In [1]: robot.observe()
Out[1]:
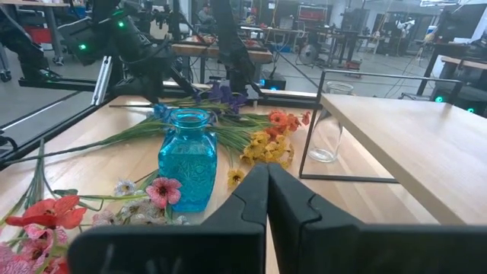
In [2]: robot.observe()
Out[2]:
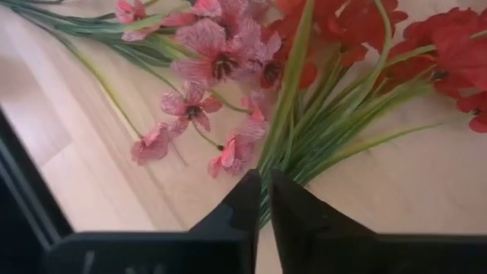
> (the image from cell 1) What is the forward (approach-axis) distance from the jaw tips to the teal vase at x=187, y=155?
15 centimetres
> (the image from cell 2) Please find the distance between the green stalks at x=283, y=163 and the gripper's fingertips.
5 centimetres
